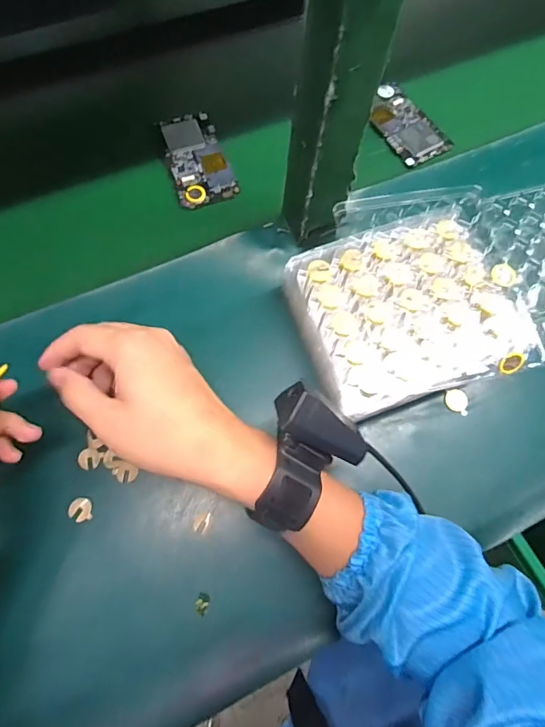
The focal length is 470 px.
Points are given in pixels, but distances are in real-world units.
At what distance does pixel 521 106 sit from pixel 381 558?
804mm

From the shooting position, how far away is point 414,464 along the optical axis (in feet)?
1.380

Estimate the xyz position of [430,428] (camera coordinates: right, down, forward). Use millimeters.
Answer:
(145, 58, 433)

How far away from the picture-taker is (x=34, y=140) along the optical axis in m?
0.576

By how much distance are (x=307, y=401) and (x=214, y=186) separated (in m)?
0.303

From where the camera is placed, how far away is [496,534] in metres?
0.399

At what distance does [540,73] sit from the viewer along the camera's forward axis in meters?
0.726

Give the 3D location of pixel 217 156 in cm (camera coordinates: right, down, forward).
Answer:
(-6.1, -23.3, 51.3)

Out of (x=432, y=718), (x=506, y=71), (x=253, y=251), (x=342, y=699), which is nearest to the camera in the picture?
(x=432, y=718)

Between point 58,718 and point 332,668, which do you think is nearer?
point 58,718

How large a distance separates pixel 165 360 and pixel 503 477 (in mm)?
313

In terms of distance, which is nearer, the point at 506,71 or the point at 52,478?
the point at 52,478

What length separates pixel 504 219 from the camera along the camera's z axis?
49.7 cm

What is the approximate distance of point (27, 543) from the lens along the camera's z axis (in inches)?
15.51

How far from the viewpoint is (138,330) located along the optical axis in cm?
31.3

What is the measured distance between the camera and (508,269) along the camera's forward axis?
384mm

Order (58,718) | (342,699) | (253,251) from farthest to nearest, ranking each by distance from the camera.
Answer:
(342,699) → (253,251) → (58,718)

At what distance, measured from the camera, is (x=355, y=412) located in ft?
1.213

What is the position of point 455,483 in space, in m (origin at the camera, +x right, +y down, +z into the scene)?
(0.161, 0.104, 0.419)

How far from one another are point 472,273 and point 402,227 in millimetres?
72

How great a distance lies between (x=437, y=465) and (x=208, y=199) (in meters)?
0.353

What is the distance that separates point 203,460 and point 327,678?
392 mm

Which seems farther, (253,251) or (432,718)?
(253,251)
